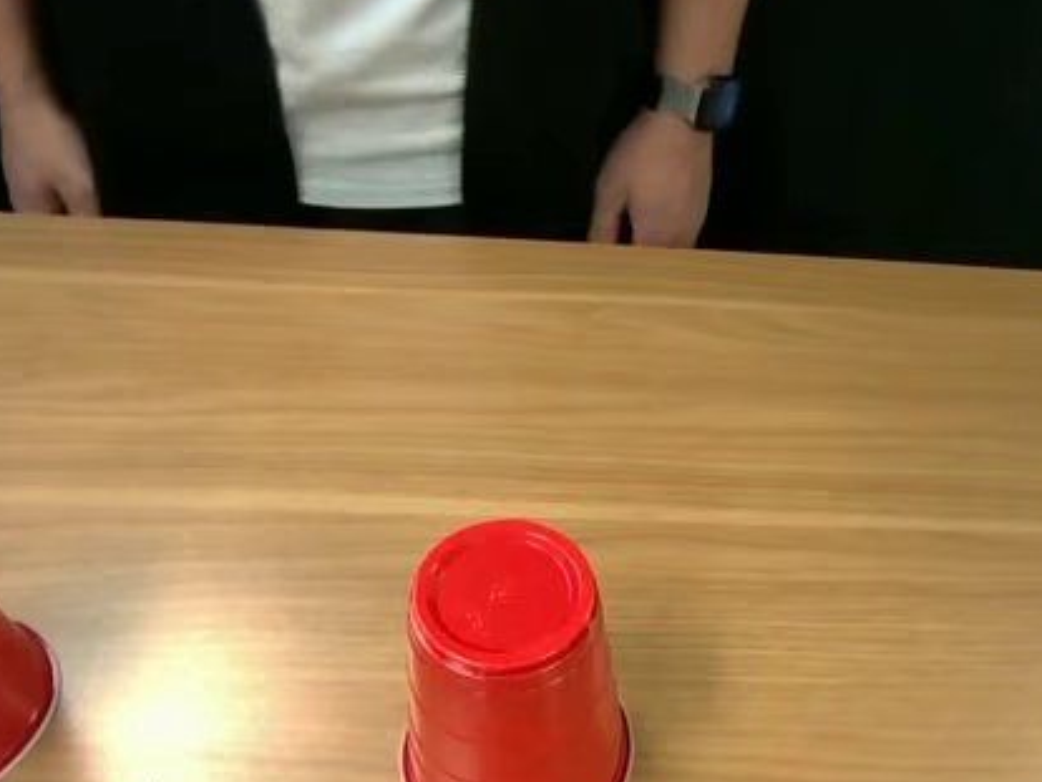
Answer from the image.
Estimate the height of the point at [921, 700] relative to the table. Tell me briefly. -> It's 0.000 m up.
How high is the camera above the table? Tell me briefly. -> The camera is at 0.384 m.
